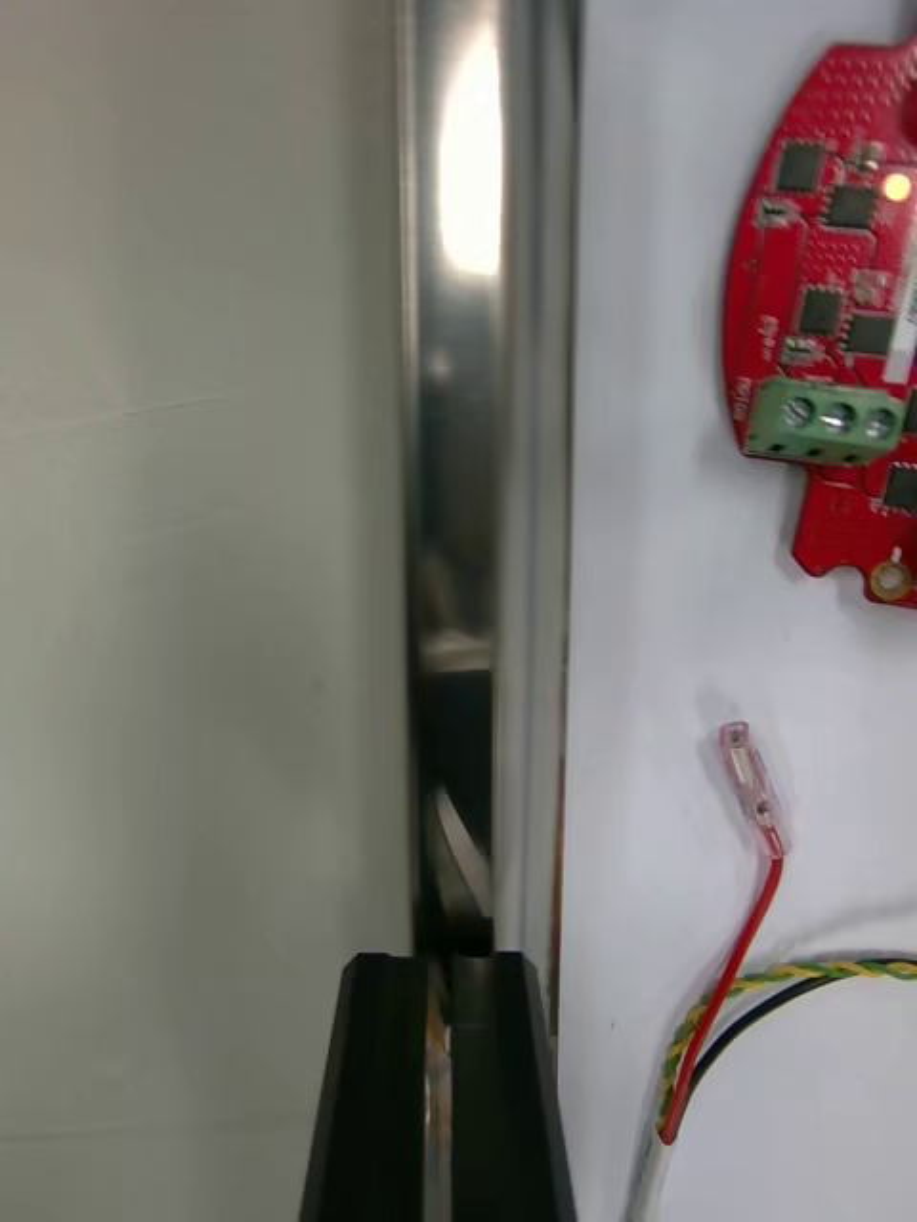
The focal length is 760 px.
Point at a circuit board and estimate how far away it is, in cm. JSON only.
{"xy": [841, 289], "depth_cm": 10.0}
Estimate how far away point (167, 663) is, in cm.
12.0
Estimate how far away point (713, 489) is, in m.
0.112
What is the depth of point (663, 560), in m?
0.115
